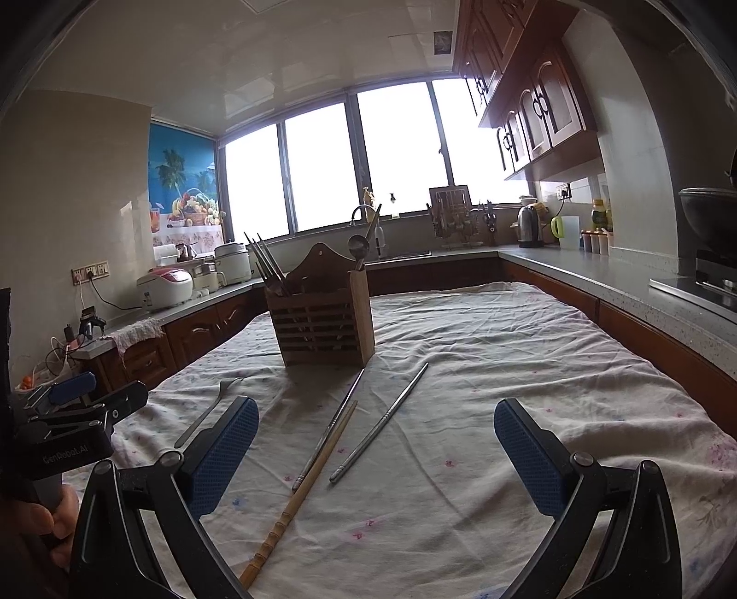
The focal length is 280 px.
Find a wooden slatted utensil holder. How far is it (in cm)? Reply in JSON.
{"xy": [323, 323], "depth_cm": 40.4}
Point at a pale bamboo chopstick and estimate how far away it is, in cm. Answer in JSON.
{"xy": [275, 535], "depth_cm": 14.2}
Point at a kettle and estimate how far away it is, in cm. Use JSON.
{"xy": [528, 221], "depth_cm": 128.3}
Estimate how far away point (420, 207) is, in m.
2.026
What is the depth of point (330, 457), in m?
0.229
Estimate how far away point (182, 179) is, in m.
1.709
